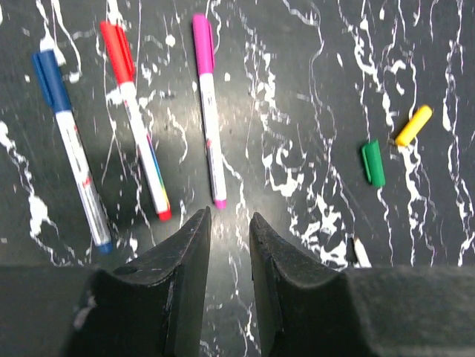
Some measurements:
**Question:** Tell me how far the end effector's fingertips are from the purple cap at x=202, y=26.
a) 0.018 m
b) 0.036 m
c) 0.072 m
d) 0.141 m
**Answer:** d

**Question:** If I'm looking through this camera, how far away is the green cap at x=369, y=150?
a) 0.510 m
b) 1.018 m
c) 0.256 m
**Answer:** c

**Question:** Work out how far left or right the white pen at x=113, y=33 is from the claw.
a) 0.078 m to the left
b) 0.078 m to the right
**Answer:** a

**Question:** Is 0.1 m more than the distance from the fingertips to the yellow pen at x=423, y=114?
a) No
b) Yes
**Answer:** a

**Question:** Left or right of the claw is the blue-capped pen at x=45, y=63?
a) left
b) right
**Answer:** a

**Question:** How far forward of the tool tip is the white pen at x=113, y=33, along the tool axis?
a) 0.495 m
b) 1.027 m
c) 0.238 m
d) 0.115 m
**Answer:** d

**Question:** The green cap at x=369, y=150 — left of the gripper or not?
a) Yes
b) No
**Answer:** b

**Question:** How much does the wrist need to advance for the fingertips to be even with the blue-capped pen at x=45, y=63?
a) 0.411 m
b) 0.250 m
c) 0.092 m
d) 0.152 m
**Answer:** c

